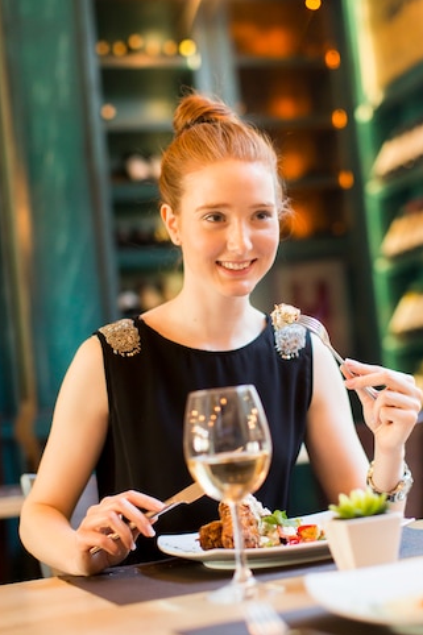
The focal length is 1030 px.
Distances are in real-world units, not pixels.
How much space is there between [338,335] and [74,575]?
530 centimetres

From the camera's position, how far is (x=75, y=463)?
184 cm

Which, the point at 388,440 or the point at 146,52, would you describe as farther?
the point at 146,52

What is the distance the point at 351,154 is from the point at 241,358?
171 inches

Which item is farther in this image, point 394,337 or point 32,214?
point 394,337

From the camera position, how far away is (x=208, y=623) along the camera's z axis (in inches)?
39.9

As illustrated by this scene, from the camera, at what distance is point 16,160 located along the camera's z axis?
16.2ft

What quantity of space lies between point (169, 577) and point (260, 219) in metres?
0.78

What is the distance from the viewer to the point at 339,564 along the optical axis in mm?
1182

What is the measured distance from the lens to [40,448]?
474 cm

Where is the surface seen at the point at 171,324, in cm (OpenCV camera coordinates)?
(-8, 1, 203)

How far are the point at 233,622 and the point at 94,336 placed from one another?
1030mm

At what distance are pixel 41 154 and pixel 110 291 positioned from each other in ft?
2.41

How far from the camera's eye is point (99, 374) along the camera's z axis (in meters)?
1.92

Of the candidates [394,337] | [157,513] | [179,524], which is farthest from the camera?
[394,337]

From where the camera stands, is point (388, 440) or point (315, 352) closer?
point (388, 440)

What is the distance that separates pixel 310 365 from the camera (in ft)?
6.81

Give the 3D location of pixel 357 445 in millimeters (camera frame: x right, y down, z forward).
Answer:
(284, 250, 2002)

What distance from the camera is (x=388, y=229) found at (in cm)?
618

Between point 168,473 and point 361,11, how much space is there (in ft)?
16.2

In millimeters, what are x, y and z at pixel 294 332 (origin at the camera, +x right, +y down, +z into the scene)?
(168, 31, 2088)

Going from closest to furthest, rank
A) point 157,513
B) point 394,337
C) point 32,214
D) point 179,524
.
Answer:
point 157,513, point 179,524, point 32,214, point 394,337

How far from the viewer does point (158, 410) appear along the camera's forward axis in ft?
6.37
